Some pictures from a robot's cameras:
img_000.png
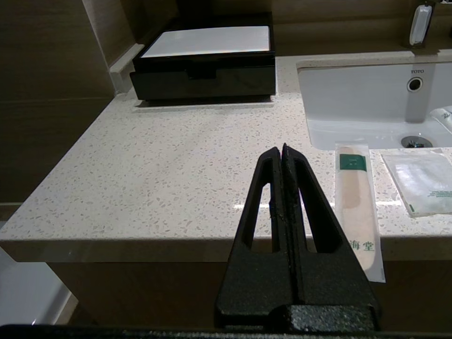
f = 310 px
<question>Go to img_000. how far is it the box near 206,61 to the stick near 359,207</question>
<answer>Best guess: 31.8 centimeters.</answer>
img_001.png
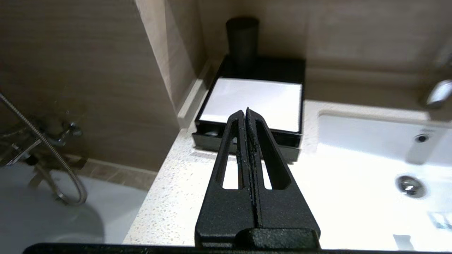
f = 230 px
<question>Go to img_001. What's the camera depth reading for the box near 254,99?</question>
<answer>52.0 centimeters from the camera.</answer>
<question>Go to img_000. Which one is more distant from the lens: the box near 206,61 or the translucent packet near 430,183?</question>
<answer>That would be the box.</answer>
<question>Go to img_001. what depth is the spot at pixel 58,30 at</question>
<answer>About 45.1 centimeters from the camera.</answer>
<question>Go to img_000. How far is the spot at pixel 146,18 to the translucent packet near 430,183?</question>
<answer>Roughly 67.2 centimeters.</answer>
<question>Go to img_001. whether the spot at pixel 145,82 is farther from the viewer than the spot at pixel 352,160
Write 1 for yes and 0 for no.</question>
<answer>0</answer>
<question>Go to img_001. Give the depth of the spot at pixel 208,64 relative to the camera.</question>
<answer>I'd say 69.6 centimeters.</answer>
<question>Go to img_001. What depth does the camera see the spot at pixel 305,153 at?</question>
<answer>About 49.7 centimeters from the camera.</answer>
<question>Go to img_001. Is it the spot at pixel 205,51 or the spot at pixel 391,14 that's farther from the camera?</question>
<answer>It's the spot at pixel 205,51.</answer>
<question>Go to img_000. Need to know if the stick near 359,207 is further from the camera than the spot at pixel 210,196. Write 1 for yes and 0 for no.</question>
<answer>0</answer>
